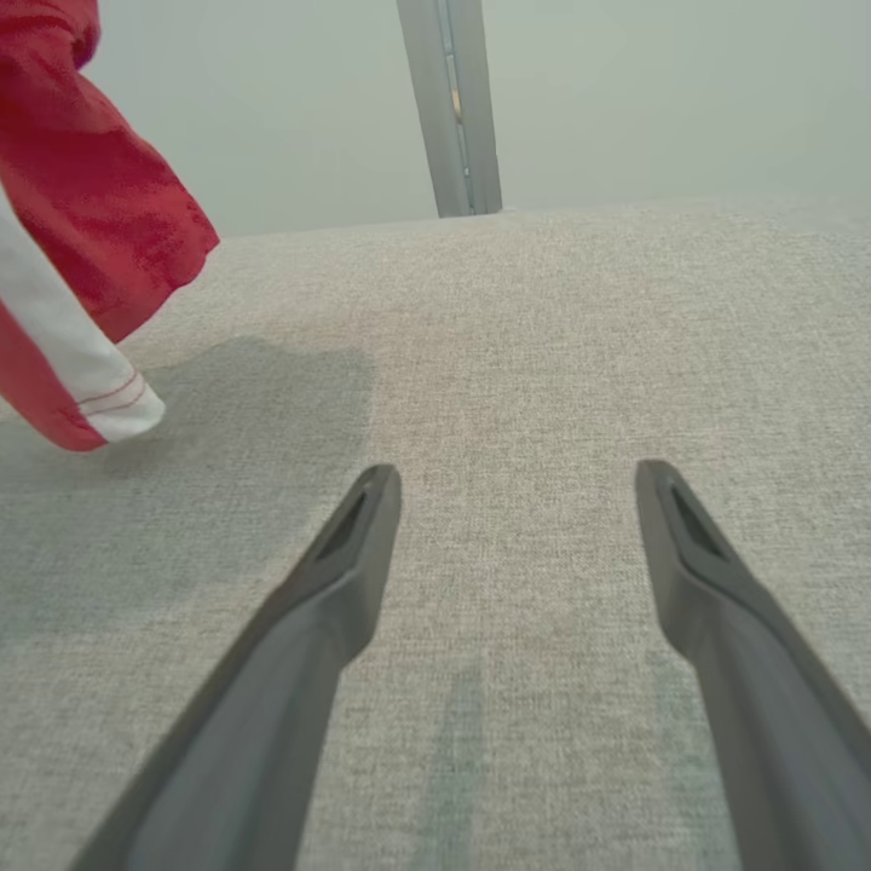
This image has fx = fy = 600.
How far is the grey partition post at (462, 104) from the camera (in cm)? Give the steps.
Physical size ~ 7.4 cm
Opposite edges: (418, 109), (490, 102)
Size in the image = sqrt((490 - 418)**2 + (109 - 102)**2) = 72 px
Depth = focal length * physical size / size in the image = 600 * 7.4 / 72 = 61.7 cm
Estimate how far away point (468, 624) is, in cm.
15.3
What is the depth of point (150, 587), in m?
0.17
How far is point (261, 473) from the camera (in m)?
0.20
